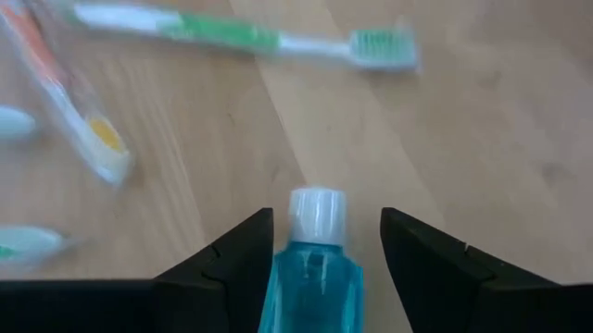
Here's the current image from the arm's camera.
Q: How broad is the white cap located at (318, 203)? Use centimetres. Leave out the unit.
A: 2.0
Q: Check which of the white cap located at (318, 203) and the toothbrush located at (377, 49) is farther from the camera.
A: toothbrush
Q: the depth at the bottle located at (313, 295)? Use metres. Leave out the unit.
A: 0.095
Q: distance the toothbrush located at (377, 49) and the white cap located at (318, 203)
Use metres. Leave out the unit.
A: 0.077
